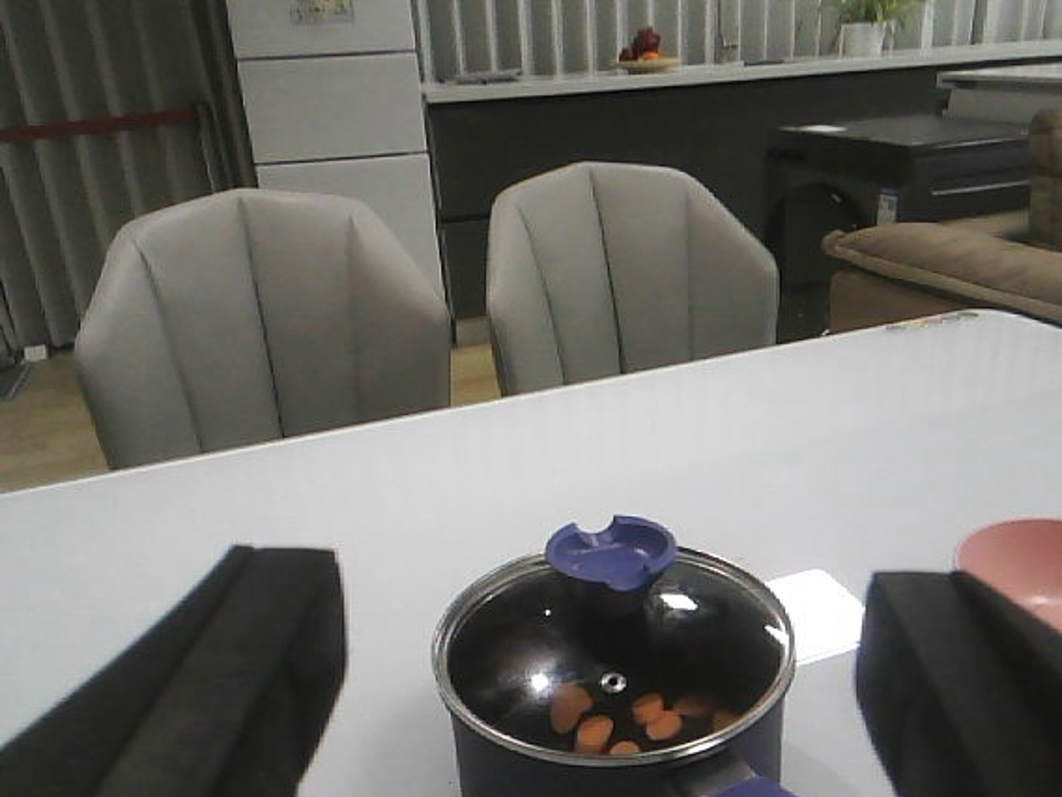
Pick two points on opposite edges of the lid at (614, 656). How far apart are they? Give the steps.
True size ≈ 16.5 cm
Edges: (437, 671), (791, 643)
Apparent size = √((791 - 437)² + (671 - 643)²) = 355 px
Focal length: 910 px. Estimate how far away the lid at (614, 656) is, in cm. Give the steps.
Distance = focal length · true size / apparent size = 910 · 16.5 / 355 = 42.3 cm
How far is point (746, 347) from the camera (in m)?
1.458
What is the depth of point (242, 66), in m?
2.820
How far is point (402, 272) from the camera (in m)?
1.302
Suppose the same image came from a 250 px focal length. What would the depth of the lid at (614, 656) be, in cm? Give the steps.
Distance = focal length · true size / apparent size = 250 · 16.5 / 355 = 11.6 cm
